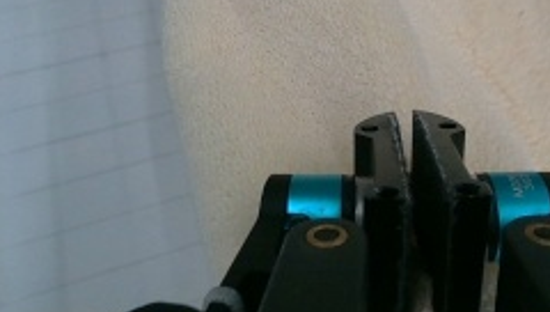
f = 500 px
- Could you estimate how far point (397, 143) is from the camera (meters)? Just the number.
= 0.110
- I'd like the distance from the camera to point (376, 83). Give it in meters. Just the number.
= 0.177
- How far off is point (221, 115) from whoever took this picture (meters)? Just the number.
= 0.182
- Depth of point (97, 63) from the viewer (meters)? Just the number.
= 0.227
